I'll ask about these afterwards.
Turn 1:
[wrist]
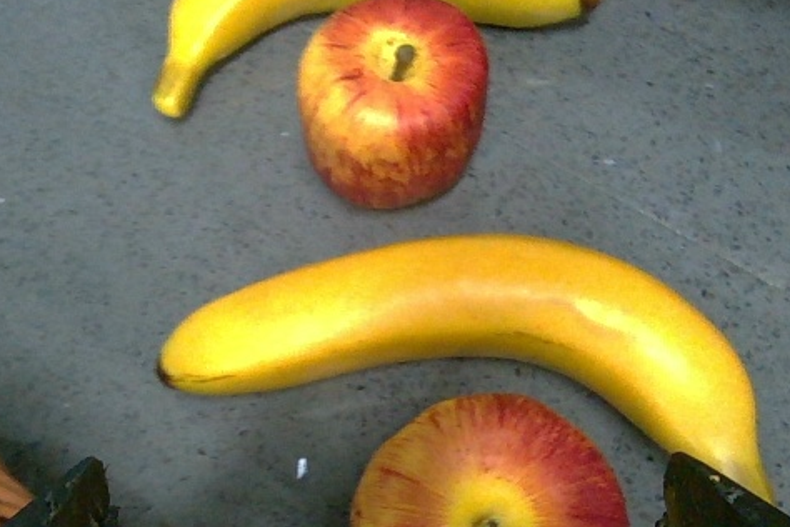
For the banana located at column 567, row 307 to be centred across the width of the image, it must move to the left.
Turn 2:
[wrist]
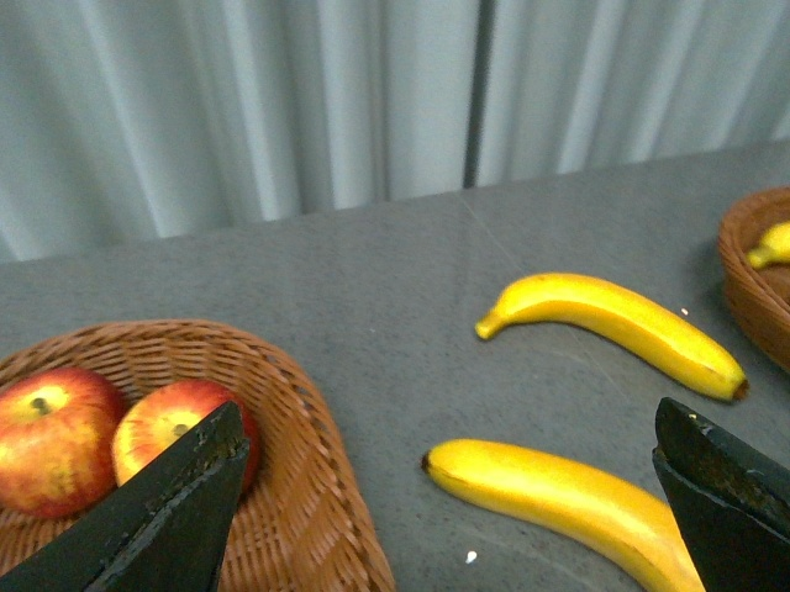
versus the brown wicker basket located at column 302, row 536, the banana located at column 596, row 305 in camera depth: farther
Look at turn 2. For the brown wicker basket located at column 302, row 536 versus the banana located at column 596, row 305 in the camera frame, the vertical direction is down.
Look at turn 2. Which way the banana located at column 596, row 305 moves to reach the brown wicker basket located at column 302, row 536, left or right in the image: left.
